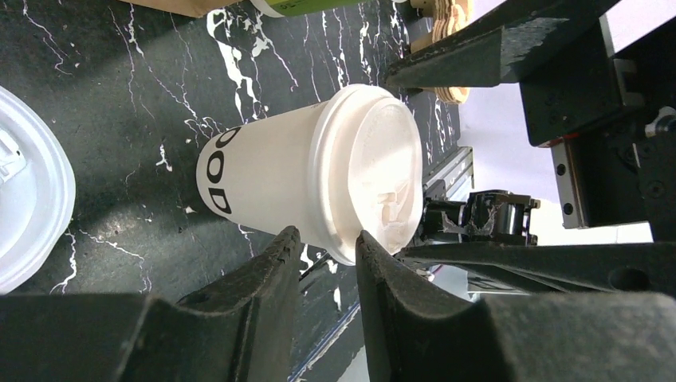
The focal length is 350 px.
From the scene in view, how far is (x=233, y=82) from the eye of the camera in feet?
0.784

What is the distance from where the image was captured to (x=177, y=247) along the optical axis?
0.688ft

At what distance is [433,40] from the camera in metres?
0.431

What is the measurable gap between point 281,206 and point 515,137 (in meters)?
0.656

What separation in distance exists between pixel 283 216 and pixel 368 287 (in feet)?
0.257

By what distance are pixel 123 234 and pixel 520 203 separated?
1.367 ft

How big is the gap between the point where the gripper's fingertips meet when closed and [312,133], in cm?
4.5

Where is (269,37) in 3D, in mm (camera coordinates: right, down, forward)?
(-48, -121, 264)

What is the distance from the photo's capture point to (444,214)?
0.491 meters

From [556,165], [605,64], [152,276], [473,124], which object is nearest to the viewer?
[605,64]

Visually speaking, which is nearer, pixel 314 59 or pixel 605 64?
pixel 605 64

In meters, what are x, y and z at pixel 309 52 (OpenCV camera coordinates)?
(-0.019, -0.126, 0.303)

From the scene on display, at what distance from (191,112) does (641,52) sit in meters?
0.227

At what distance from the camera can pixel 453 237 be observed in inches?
19.09

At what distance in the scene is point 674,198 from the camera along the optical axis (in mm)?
120

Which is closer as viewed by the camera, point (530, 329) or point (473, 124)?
point (530, 329)

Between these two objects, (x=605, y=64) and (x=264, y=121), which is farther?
(x=264, y=121)

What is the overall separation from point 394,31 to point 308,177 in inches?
14.29

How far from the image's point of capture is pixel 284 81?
279 mm

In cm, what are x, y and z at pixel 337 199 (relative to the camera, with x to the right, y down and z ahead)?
(0.2, 0.2, 14.6)

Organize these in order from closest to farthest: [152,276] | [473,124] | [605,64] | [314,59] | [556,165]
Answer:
[605,64], [556,165], [152,276], [314,59], [473,124]

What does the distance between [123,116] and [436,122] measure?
49.3 centimetres

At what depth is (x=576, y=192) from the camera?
16.4 centimetres

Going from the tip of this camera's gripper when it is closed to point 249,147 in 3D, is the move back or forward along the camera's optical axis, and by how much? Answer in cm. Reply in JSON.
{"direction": "forward", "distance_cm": 2.8}

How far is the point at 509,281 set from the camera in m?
0.156

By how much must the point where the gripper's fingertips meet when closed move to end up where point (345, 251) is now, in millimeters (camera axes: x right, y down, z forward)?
(8, 8, 4)

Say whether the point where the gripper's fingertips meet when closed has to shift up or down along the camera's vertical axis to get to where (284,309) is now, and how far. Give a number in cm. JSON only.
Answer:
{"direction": "down", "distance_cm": 1.8}
